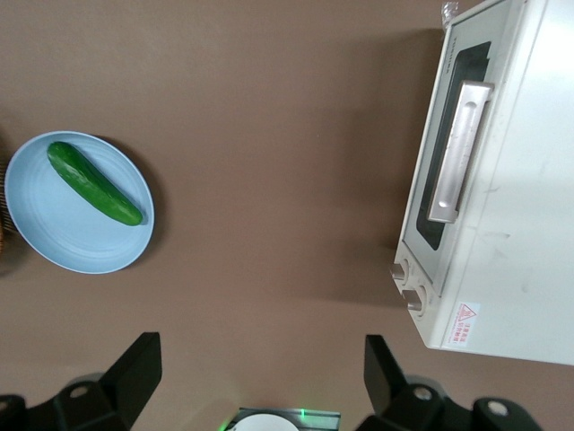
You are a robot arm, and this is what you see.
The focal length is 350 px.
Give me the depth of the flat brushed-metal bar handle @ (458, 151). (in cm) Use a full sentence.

The flat brushed-metal bar handle @ (458, 151) sits 32.1 cm from the camera.

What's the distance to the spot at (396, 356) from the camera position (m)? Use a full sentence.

The camera sees the spot at (396, 356) at a depth of 0.627 m.

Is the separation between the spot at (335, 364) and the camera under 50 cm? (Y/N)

N.

